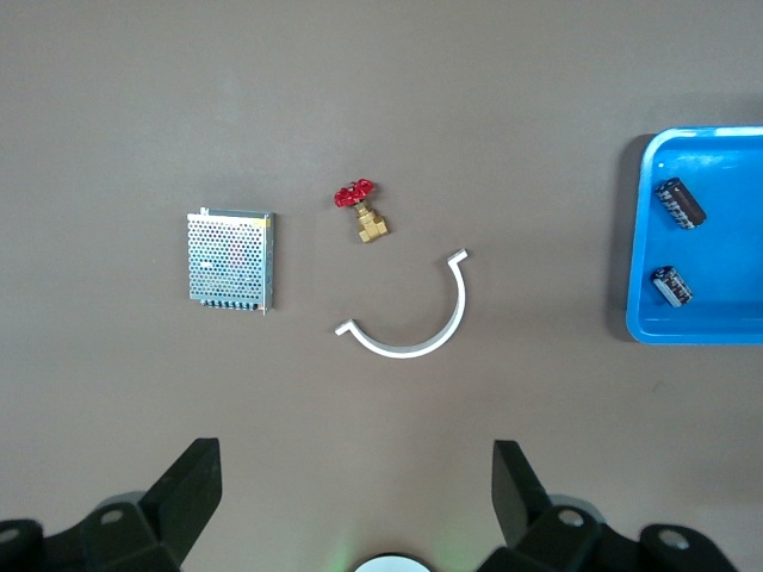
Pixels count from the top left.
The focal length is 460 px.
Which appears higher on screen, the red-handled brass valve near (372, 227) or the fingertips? the red-handled brass valve near (372, 227)
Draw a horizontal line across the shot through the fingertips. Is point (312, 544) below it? yes
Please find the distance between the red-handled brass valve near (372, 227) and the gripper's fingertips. ~43.4 centimeters
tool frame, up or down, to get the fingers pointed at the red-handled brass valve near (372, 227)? up
